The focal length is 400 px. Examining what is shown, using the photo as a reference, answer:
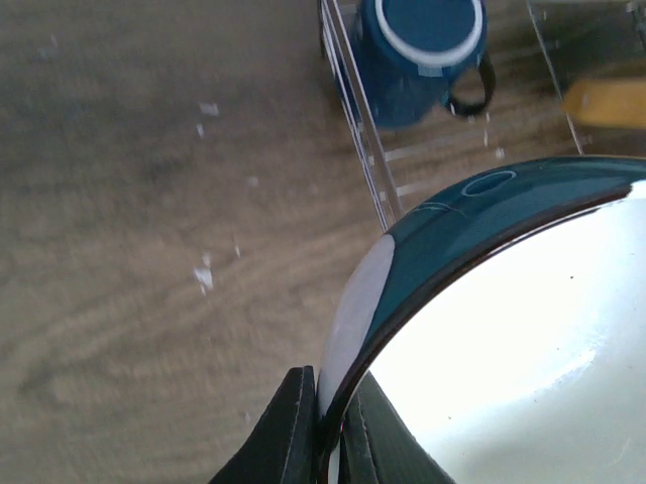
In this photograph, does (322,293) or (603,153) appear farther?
(603,153)

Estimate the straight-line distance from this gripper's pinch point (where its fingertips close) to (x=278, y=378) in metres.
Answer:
0.230

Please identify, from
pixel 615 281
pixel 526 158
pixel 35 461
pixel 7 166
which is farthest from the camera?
pixel 526 158

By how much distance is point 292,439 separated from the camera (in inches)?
2.37

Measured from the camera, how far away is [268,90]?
0.338m

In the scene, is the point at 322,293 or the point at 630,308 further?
the point at 322,293

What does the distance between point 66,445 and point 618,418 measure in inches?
13.18

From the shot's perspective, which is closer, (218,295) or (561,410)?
(561,410)

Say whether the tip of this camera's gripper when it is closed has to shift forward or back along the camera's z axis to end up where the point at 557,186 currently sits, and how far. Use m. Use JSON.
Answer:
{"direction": "back", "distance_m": 0.023}

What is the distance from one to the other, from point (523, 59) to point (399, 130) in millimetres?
150

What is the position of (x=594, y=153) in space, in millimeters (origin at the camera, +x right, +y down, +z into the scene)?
(256, -88, 375)

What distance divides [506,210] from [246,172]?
27.9 cm

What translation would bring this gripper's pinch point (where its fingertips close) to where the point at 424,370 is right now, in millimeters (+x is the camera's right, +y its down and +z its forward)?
(27, 0, 15)

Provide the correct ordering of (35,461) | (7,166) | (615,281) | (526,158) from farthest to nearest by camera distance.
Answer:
1. (526,158)
2. (7,166)
3. (35,461)
4. (615,281)

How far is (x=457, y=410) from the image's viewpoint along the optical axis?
118mm

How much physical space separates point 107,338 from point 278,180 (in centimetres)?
17.9

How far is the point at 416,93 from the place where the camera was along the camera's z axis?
264 millimetres

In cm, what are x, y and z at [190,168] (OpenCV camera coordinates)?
(-11.1, -6.2, 32.0)

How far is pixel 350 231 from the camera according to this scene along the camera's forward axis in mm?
333

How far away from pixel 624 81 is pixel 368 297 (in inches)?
11.33

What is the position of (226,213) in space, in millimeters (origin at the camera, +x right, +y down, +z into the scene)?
(-81, -26, 320)

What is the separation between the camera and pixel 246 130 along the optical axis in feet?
1.085

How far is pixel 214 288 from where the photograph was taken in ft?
1.022

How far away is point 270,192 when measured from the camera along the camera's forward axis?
32.7cm

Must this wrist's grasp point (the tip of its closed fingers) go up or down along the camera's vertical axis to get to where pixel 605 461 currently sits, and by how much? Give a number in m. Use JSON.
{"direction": "down", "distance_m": 0.029}

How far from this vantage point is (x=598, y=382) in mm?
117
